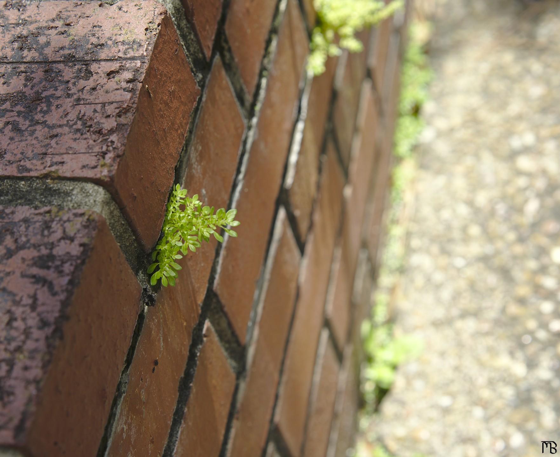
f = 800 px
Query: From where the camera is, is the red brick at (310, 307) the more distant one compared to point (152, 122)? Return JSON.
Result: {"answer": true}
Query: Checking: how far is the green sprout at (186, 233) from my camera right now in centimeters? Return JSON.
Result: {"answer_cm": 31.4}
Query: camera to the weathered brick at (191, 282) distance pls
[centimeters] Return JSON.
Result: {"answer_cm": 33.4}
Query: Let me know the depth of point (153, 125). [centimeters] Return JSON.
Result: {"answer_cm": 29.8}
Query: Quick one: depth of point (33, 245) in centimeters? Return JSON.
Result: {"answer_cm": 27.1}
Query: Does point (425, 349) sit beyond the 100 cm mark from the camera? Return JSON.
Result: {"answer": false}
